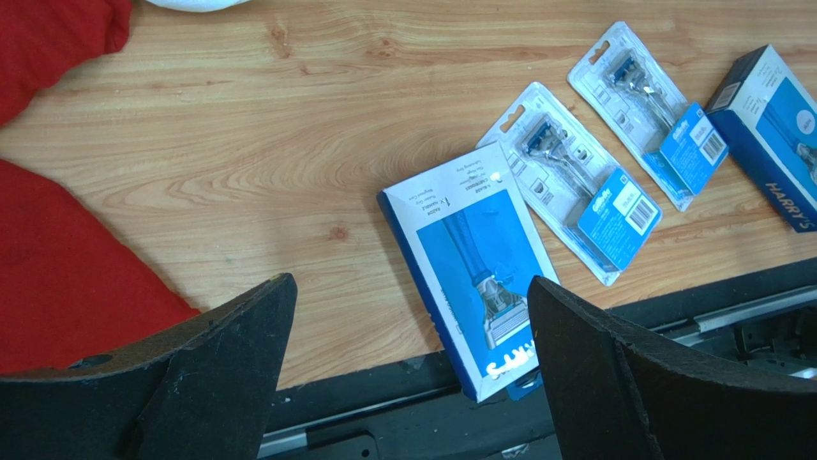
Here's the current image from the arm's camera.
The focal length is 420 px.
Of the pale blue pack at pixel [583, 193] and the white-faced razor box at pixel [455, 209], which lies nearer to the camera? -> The white-faced razor box is closer.
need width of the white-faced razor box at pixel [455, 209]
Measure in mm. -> Best guess: 115 mm.
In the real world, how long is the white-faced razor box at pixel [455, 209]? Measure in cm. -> Roughly 18.7 cm.
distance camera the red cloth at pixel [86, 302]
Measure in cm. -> 27.8 cm.
